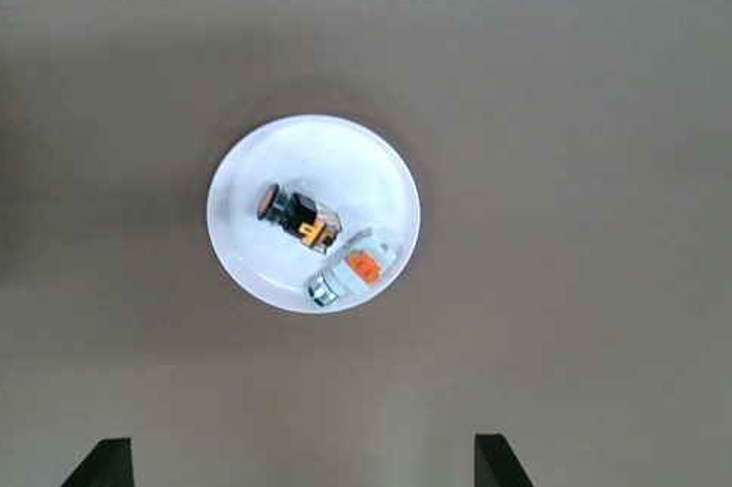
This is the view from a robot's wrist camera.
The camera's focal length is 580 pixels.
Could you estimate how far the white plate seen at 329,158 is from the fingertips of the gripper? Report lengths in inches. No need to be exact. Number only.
14
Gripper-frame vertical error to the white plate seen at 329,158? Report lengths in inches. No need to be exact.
up 3
